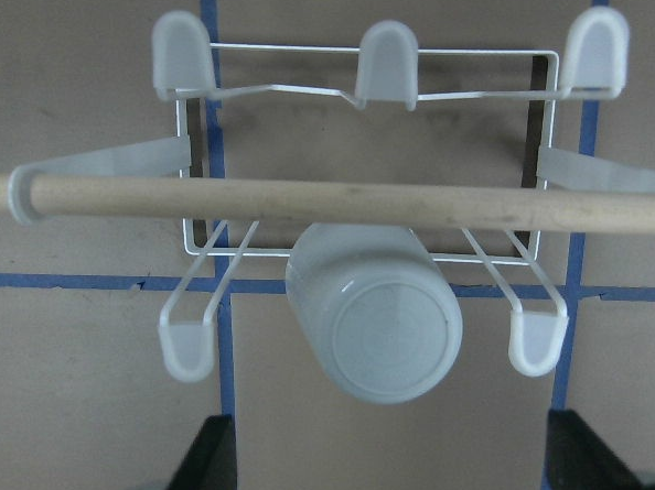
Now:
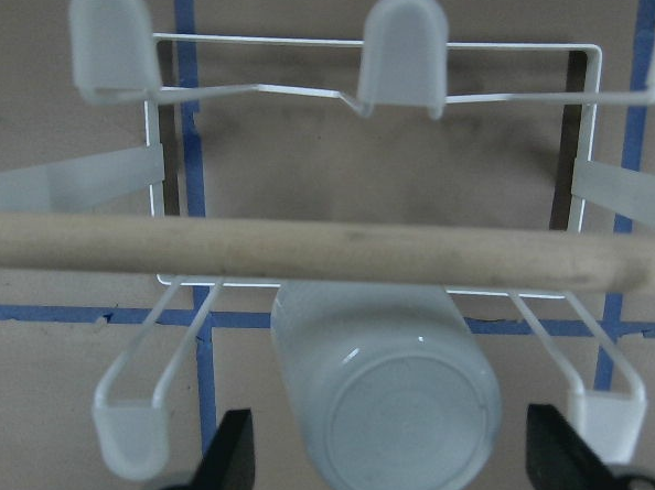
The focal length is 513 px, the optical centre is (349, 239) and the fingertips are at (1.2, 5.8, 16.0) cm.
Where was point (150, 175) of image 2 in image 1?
[181, 161]
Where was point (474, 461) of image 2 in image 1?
[442, 364]
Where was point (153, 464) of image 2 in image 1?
[202, 370]
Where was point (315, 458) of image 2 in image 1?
[323, 361]
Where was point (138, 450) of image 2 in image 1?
[192, 359]
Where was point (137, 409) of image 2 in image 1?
[191, 326]
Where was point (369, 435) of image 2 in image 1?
[363, 343]
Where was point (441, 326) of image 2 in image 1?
[416, 263]
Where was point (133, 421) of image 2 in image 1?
[189, 336]
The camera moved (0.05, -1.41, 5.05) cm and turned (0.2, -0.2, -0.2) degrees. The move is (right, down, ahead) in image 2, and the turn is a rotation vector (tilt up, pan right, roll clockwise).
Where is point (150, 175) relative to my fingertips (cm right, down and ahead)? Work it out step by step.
In image 1: (181, 161)
Lens distortion: small
With the camera's turn undone = (181, 161) rotated by (-0.2, 0.2, 0.2) degrees = (183, 162)
Parallax in x = 183 - 150 = 33 px
Pixels from centre = 183 - 349 = -166 px
Depth = (focal length * move right - pixels from centre * move ahead) / parallax = (513 * 0.05 - (-166) * 5.05) / 33 = (25.65 - (-838.3)) / 33 = 863.95 / 33 = 26.2 cm
Right of the camera = (x - centre x) * depth / focal length = (150 - 349) * 26.2 / 513 = -10.2 cm
Down from the camera = (y - centre y) * depth / focal length = (175 - 239) * 26.2 / 513 = -3.3 cm
Offset = (right, down, depth) - fingertips = (-10.2, -3.3, 26.2) - (1.2, 5.8, 16.0) = (-11.4, -9.1, 10.2) cm
Between the fingers? no
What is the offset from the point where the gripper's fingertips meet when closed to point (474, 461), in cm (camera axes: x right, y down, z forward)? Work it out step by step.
In image 1: (442, 364)
Lens distortion: small
With the camera's turn undone = (442, 364) rotated by (-0.2, 0.2, 0.2) degrees = (443, 366)
Parallax in y = 366 - 461 = -95 px
Pixels from centre = 366 - 239 = 127 px
Depth = (focal length * move down - pixels from centre * move ahead) / parallax = (513 * (-1.41) - 127 * 5.05) / (-95) = (-723.33 - 641.35) / (-95) = -1364.68 / (-95) = 14.4 cm
Right of the camera = (x - centre x) * depth / focal length = (474 - 349) * 14.4 / 513 = 3.5 cm
Down from the camera = (y - centre y) * depth / focal length = (461 - 239) * 14.4 / 513 = 6.2 cm
Offset = (right, down, depth) - fingertips = (3.5, 6.2, 14.4) - (1.2, 5.8, 16.0) = (2.3, 0.4, -1.6) cm
Between the fingers? maybe
